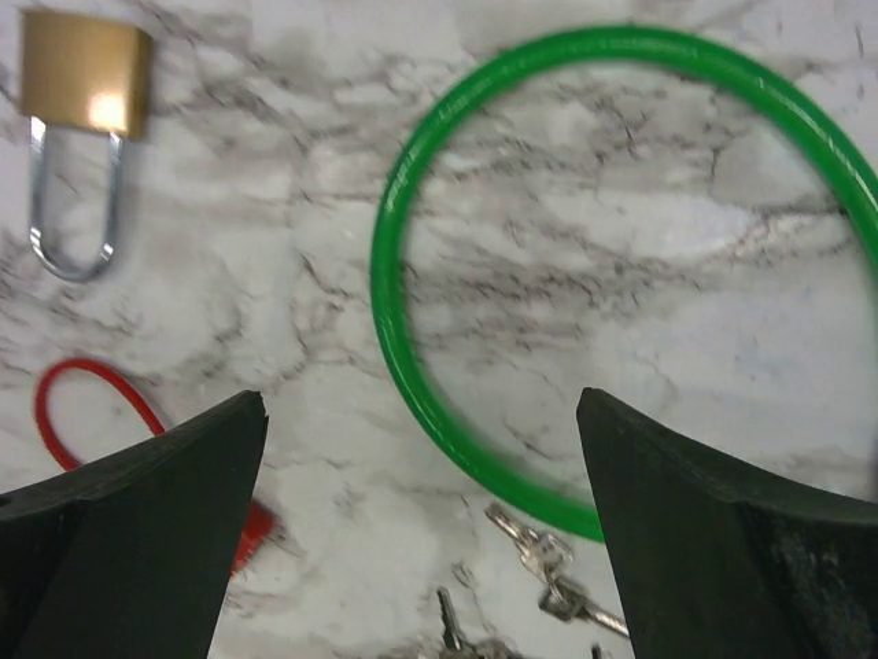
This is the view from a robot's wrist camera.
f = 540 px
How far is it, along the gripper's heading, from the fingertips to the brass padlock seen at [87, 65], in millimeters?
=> 153 millimeters
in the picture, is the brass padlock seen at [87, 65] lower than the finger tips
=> no
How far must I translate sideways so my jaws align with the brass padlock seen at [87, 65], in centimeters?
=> left by 14.4 centimeters
